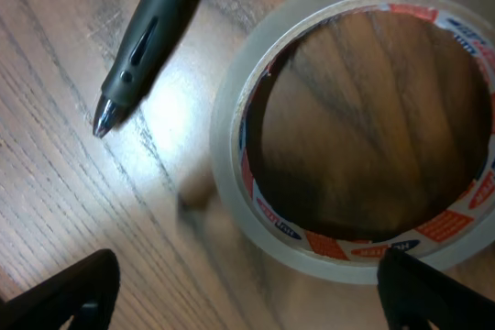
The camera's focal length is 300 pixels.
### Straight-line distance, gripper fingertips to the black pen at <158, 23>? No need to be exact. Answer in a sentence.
The black pen at <158, 23> is located 8 centimetres from the end effector's fingertips.

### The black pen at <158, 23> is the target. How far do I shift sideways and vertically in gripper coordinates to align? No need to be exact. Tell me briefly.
You'd move 3 centimetres to the left and 7 centimetres up.

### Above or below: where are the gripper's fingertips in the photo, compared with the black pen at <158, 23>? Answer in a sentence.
The gripper's fingertips appear below the black pen at <158, 23> in the photo.

